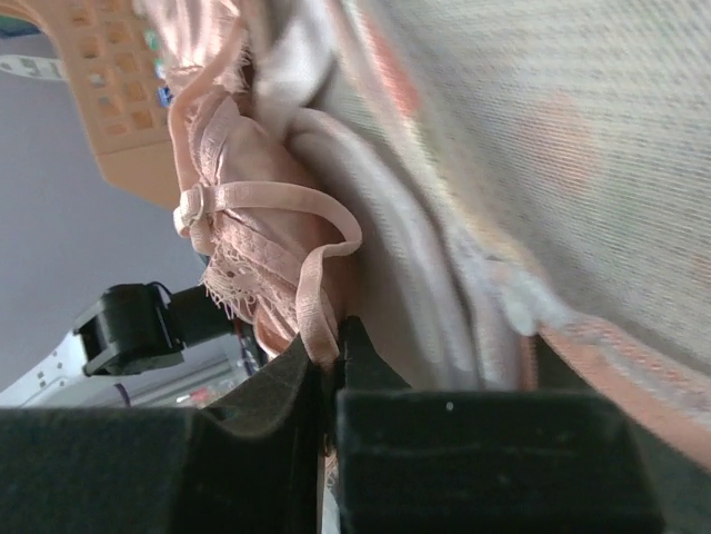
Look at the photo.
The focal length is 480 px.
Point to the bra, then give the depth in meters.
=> (249, 189), 0.141 m
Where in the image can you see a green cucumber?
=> not in view
